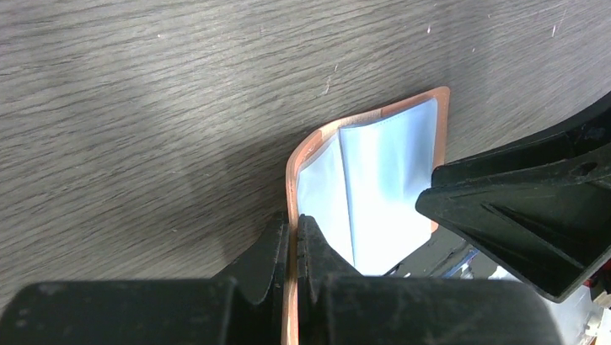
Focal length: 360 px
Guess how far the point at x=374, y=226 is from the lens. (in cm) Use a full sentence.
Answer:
In camera coordinates, the point at x=374, y=226 has a depth of 21.6 cm.
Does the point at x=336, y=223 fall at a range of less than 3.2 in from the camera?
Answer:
No.
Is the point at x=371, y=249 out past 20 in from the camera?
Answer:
No.
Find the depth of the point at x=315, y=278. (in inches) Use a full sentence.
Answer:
The point at x=315, y=278 has a depth from the camera of 3.2 in.
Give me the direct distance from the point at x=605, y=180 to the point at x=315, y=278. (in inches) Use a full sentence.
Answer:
A string stretched from the point at x=605, y=180 to the point at x=315, y=278 would measure 5.3 in.
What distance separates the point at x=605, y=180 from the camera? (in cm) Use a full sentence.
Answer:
The range from the camera to the point at x=605, y=180 is 14.5 cm.
